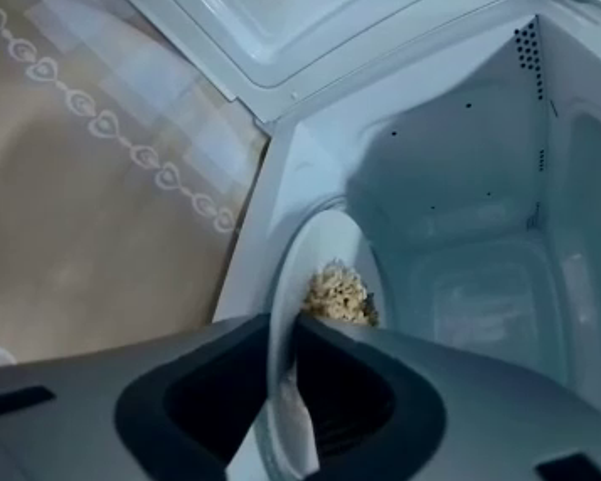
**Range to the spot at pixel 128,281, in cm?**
12.5 cm

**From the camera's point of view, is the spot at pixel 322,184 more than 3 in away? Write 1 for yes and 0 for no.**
1

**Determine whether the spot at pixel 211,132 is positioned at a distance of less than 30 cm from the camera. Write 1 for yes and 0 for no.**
1

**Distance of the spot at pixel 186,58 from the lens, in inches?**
5.8 in

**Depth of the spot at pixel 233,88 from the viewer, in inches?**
6.7 in

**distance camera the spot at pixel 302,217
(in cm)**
17.2 cm

